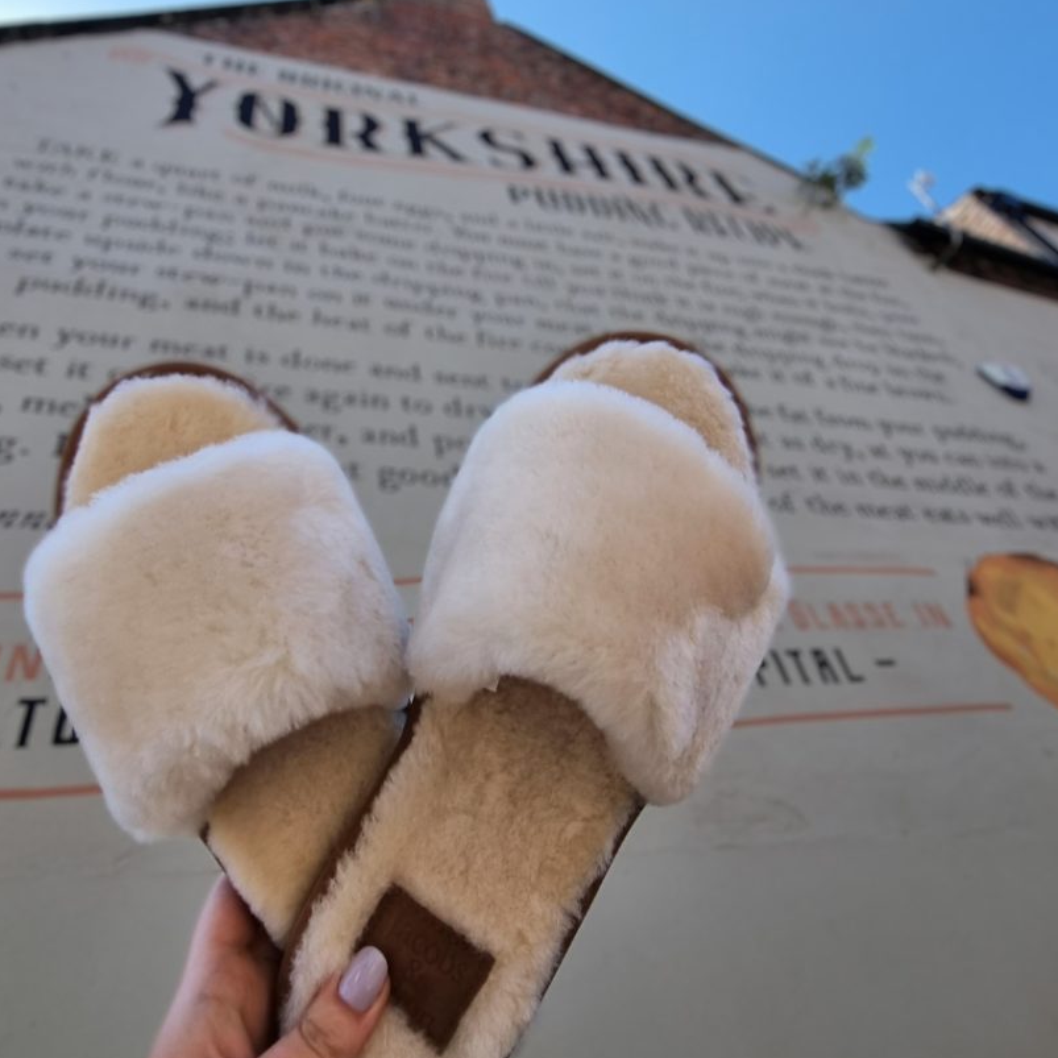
Determine the distance from the pair of fluffy slippers at (496, 664) to the cream fur slipper at (546, 708).
A. 0.7 inches
B. 1.8 inches
C. 1.1 inches
D. 2.9 inches
-> B. 1.8 inches
